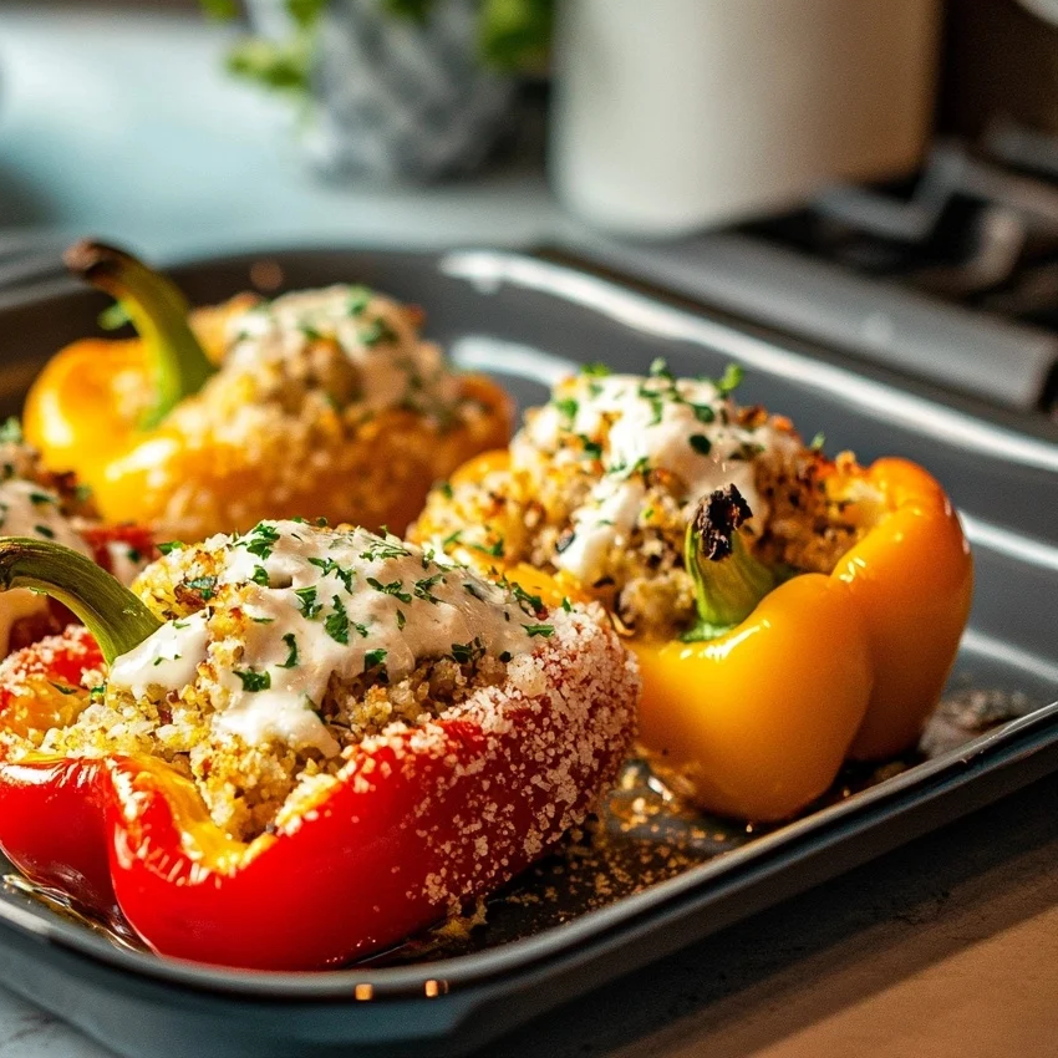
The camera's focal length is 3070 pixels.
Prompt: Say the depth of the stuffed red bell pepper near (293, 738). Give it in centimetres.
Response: 48.1

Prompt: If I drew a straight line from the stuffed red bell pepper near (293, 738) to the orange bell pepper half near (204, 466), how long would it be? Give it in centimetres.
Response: 11.4

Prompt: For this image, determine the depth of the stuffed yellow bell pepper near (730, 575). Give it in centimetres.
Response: 51.9

